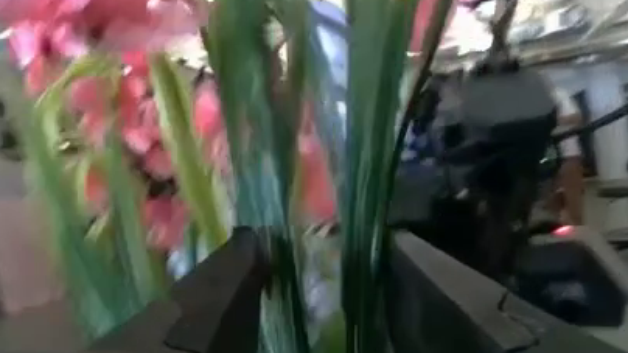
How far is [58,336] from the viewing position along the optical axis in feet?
13.456

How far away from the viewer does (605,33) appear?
180.93 inches

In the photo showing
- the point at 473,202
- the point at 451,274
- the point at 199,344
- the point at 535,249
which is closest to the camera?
the point at 199,344

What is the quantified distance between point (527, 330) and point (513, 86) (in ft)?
1.019

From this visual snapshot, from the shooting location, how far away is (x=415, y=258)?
0.090 m

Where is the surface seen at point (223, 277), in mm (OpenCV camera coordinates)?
(-15, 16, 80)

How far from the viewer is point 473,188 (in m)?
0.352

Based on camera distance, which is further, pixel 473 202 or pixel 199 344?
pixel 473 202

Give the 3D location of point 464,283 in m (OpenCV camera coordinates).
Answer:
(0.023, 0.016, 0.080)

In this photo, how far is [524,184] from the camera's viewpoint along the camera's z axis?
354mm

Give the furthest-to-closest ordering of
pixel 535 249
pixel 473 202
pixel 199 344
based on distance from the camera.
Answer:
pixel 473 202 > pixel 535 249 > pixel 199 344

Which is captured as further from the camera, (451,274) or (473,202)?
(473,202)

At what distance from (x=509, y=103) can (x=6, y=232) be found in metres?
6.006

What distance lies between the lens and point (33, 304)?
521.8 cm

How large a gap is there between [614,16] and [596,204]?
1.720 m

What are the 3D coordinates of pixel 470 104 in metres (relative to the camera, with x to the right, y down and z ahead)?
(0.105, -0.049, 0.349)

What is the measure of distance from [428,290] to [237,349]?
0.031 metres

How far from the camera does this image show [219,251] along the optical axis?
0.091m

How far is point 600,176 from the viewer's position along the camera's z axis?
4.998m

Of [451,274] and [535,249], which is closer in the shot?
[451,274]

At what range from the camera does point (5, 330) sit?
440.4 cm

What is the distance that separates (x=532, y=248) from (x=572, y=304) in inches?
1.56
